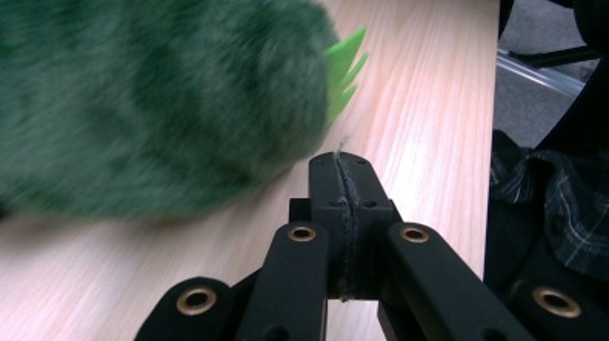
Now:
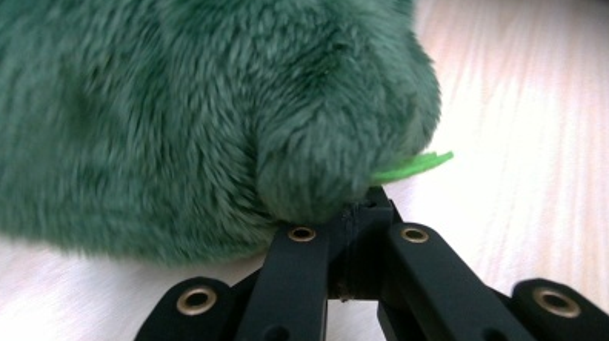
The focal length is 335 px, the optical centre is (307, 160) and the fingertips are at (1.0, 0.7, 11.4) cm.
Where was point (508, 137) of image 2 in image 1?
[397, 115]
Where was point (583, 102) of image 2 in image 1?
[463, 83]
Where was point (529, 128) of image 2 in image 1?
[416, 107]
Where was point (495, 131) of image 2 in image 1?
[387, 110]
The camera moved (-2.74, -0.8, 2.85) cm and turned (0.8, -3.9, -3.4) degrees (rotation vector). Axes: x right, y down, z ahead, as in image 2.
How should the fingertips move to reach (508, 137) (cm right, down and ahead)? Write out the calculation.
In image 1: (397, 115)
Lens distortion: small
Corrected for the turn = (397, 115) rotated by (-0.8, 3.9, 3.4) degrees = (424, 125)
Disparity in x = 424 − 508 = -84 px
Pixels from centre = 424 − 307 = 117 px
Depth = (focal length × move right − pixels from centre × move ahead) / disparity = (335 × (-2.74) − 117 × 2.85) / (-84) = (-917.9 − 333.45) / (-84) = -1251.35 / (-84) = 14.9 cm
Right of the camera = (x − centre x) × depth / focal length = (508 − 307) × 14.9 / 335 = 8.9 cm
Down from the camera = (y − centre y) × depth / focal length = (137 − 160) × 14.9 / 335 = -1.0 cm
Offset = (right, down, depth) − fingertips = (8.9, -1.0, 14.9) − (1.0, 0.7, 11.4) = (7.9, -1.7, 3.5) cm
Would the fingertips close on that exact spot? no
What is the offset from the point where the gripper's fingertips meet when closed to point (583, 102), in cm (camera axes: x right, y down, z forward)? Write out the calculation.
In image 1: (463, 83)
Lens distortion: small
Corrected for the turn = (463, 83) rotated by (-0.8, 3.9, 3.4) degrees = (496, 96)
Disparity in x = 496 − 583 = -87 px
Pixels from centre = 496 − 307 = 189 px
Depth = (focal length × move right − pixels from centre × move ahead) / disparity = (335 × (-2.74) − 189 × 2.85) / (-87) = (-917.9 − 538.65) / (-87) = -1456.55 / (-87) = 16.7 cm
Right of the camera ≈ 13.9 cm
Down from the camera ≈ -2.9 cm
Offset = (right, down, depth) − fingertips = (13.9, -2.9, 16.7) − (1.0, 0.7, 11.4) = (12.9, -3.6, 5.3) cm
Would the fingertips close on that exact spot? no
